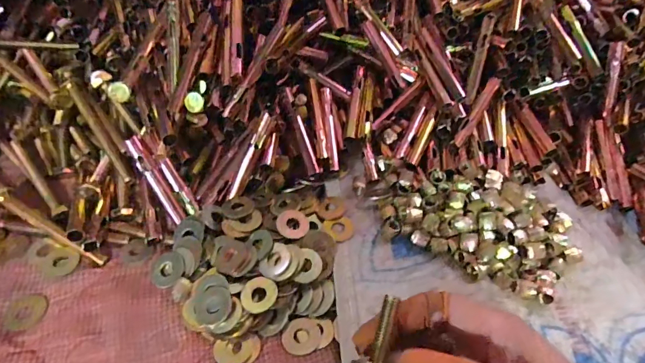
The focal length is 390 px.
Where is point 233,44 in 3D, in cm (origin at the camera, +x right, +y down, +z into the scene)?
(-7.1, -11.0, 31.2)

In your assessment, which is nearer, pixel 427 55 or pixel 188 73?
pixel 188 73

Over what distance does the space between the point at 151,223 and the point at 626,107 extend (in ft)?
1.415

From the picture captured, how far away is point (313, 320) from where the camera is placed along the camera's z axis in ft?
0.857

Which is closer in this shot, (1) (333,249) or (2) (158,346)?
(2) (158,346)

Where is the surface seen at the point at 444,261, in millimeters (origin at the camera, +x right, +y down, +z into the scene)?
(90, 59, 287)

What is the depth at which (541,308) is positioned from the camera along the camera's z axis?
0.264 metres

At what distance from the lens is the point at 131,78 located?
0.327m

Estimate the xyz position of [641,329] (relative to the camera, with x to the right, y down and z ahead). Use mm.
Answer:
(210, 97, 256)

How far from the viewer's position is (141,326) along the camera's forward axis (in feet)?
0.828

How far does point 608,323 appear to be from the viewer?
0.257 metres

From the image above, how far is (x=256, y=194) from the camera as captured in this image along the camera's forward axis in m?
0.320

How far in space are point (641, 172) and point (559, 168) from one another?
63 mm

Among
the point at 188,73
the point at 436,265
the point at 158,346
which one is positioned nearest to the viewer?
the point at 158,346

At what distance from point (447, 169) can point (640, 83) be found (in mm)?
226

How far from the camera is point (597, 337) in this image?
0.250 meters

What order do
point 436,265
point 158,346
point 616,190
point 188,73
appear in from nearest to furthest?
point 158,346 < point 436,265 < point 188,73 < point 616,190

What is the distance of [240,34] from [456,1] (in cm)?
22.1

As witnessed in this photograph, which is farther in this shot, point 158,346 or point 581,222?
point 581,222

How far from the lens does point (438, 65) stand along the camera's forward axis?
1.185 feet

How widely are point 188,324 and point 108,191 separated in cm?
14.2

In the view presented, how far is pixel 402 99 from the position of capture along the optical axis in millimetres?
365

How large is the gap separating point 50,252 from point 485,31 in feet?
1.342
